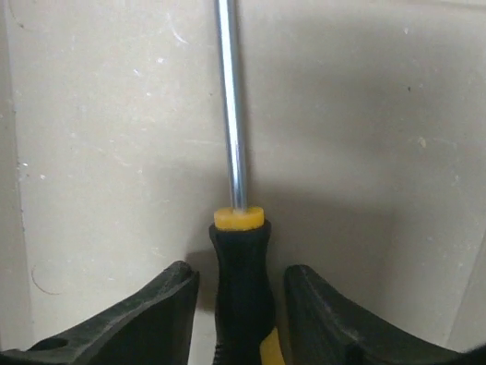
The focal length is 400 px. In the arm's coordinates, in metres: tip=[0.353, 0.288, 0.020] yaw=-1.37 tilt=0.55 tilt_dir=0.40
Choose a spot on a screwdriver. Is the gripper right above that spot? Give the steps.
Screwdriver: pixel (240, 278)
Spot straight below the gripper: (239, 270)
Error right in the picture ~ 0.002 m
Error up in the picture ~ 0.003 m
Picture right, in the arm's axes = (cos(yaw), sin(yaw)) = (cos(-1.37), sin(-1.37)) = (0.199, -0.980)
Picture up, in the arm's axes = (-sin(yaw), cos(yaw)) = (0.980, 0.199)
Move = error right * picture right + error up * picture up = 0.002 * (0.199, -0.980) + 0.003 * (0.980, 0.199) = (0.003, -0.001) m
Goal = tip + move = (0.353, 0.288) + (0.003, -0.001) = (0.356, 0.287) m
Length of the move = sqrt(0.003**2 + (-0.001)**2) = 0.003 m
Lined up (within 0.02 m)? 0.003 < 0.02, so yes
